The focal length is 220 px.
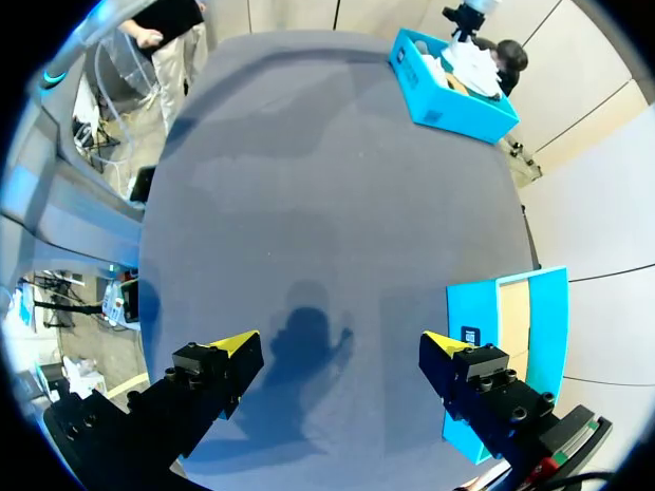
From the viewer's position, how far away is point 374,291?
1.250 feet

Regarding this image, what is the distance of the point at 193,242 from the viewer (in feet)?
1.23

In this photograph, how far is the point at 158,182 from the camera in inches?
15.59

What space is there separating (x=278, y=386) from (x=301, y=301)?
166mm

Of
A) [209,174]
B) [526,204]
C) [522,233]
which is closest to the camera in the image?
[209,174]

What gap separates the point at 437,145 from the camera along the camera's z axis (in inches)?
18.46

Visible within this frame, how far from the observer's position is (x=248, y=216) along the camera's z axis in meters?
0.39

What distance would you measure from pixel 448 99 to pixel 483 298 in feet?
1.43

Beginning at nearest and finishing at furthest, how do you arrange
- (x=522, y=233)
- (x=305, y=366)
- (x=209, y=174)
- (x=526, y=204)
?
(x=305, y=366) → (x=209, y=174) → (x=522, y=233) → (x=526, y=204)

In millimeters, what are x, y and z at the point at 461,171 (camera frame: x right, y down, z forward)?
(327, -188, 458)

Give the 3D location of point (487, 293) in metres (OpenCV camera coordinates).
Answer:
(0.247, 0.072, 0.274)

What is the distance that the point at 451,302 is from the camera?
37.1cm

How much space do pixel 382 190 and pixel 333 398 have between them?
0.41 metres

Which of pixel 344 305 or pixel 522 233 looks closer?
pixel 344 305

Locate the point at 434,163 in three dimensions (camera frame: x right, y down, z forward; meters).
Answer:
(0.248, -0.197, 0.454)

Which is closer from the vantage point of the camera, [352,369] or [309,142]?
[352,369]

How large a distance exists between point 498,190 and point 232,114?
71.8 centimetres

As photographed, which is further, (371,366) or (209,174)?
(209,174)

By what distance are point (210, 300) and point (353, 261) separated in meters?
0.27

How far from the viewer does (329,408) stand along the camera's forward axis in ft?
1.07

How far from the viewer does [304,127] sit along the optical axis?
447mm

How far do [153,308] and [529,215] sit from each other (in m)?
2.19

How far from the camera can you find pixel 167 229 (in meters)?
0.38
